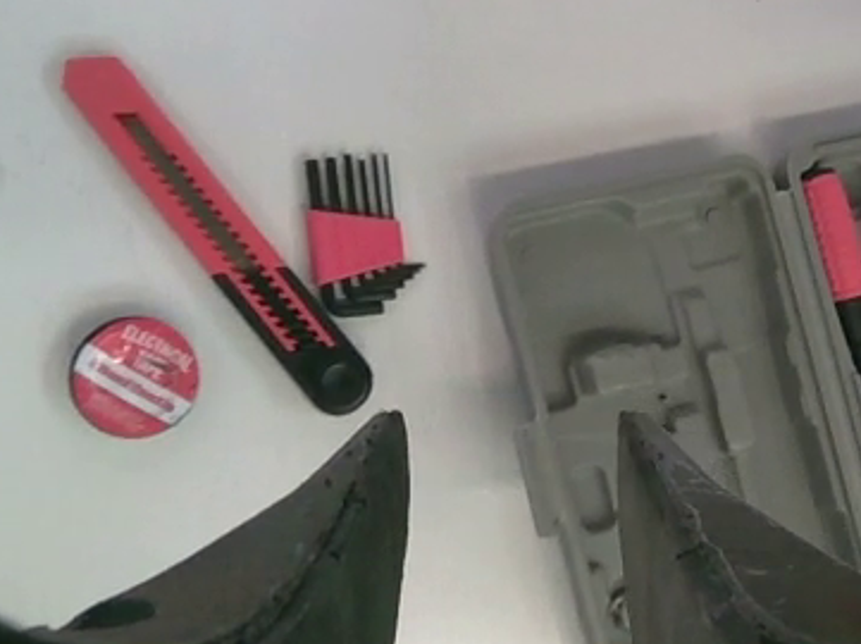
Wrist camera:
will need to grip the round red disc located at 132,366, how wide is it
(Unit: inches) 1.6in.
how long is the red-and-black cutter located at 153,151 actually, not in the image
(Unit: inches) 6.3in.
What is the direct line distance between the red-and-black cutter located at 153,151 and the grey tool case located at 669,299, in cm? 20.4cm.
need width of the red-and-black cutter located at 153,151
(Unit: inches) 0.9in.
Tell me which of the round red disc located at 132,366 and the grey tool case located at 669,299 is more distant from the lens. The grey tool case.
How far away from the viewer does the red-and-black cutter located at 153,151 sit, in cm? 33.1cm.
